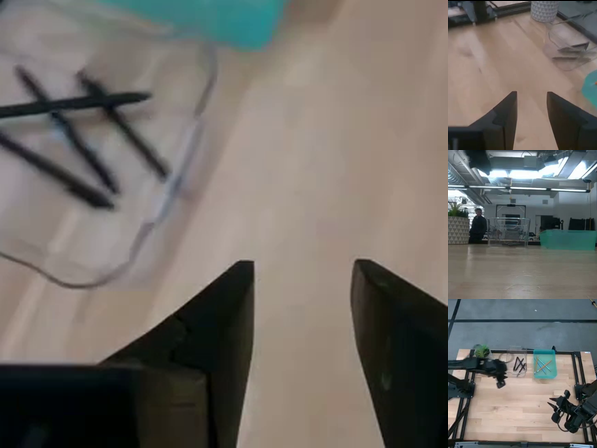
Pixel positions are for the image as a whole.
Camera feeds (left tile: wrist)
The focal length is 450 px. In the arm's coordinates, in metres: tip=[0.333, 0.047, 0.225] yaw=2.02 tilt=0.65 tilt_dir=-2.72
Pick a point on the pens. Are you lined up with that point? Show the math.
Pens: at (69, 127)
Spot straight below the gripper: (275, 323)
Offset right in the picture ≈ -0.161 m
Offset up in the picture ≈ 0.151 m
Picture right, in the arm's axes = (cos(yaw), sin(yaw)) = (cos(2.02), sin(2.02)) = (-0.434, 0.901)
Picture up, in the arm's axes = (-sin(yaw), cos(yaw)) = (-0.901, -0.434)
Move = offset right × picture right + offset up × picture up = -0.161 × (-0.434, 0.901) + 0.151 × (-0.901, -0.434) = (-0.066, -0.211) m
Goal = tip + move = (0.333, 0.047) + (-0.066, -0.211) = (0.267, -0.164) m
Length of the move = √((-0.066)² + (-0.211)²) = 0.221 m
Lined up (within 0.02 m)? 0.221 ≥ 0.02, so no
